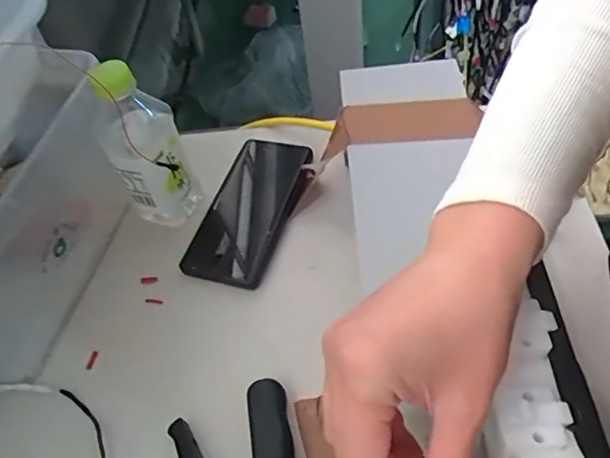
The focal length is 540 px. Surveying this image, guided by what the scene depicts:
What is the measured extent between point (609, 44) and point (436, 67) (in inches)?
9.29

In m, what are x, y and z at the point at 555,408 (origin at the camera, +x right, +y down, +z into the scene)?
(0.124, 0.089, 0.267)

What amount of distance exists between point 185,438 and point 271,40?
79.58 inches

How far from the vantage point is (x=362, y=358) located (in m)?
0.215

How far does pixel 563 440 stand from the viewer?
0.858 feet

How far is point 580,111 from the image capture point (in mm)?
284

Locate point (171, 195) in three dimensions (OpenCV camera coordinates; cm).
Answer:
(-12.4, -3.1, 49.6)

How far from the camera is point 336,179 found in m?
0.522

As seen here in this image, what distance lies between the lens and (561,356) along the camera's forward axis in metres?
0.280

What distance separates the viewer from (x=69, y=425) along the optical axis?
41.3 cm

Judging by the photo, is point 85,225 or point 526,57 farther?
point 85,225

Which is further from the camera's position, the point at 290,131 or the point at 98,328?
the point at 290,131

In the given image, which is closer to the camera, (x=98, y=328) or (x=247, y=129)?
(x=98, y=328)

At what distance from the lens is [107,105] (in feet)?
1.499

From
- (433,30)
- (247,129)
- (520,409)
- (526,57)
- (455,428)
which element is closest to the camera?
(455,428)

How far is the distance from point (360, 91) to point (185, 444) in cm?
34.8

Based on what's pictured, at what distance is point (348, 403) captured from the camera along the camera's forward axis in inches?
8.55

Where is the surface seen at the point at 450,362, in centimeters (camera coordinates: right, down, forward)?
(6.0, 5.5, 22.0)

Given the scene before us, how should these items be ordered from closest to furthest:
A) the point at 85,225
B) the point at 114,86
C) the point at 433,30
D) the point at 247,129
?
the point at 114,86 < the point at 85,225 < the point at 247,129 < the point at 433,30

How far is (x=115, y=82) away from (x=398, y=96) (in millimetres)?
267

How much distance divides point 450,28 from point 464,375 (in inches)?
33.67

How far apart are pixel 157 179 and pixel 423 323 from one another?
314mm

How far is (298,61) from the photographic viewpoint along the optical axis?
2228 millimetres
